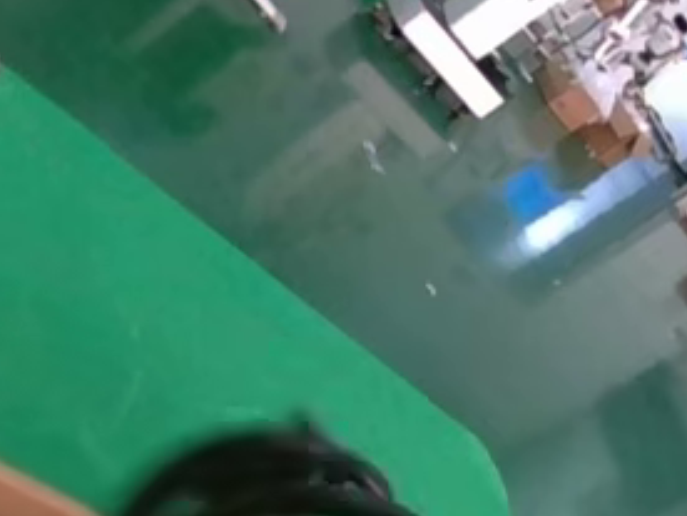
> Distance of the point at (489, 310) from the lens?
353.3 centimeters
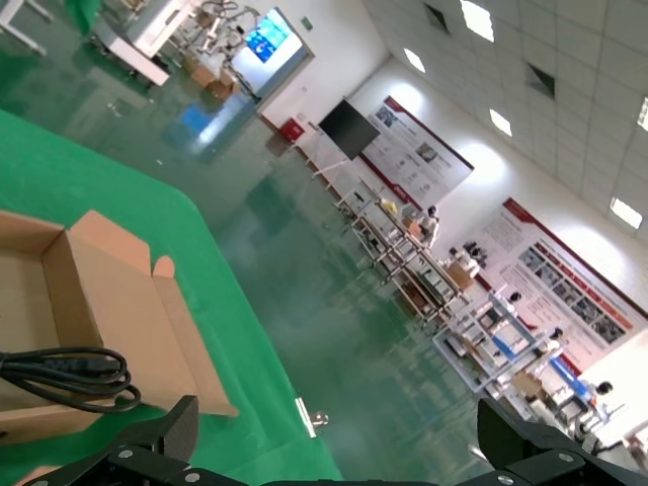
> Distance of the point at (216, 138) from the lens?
463.9 centimeters
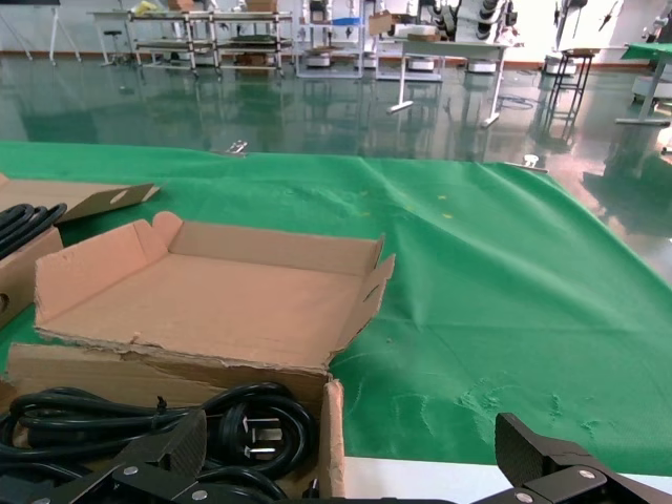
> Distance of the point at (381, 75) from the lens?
438.9 centimeters
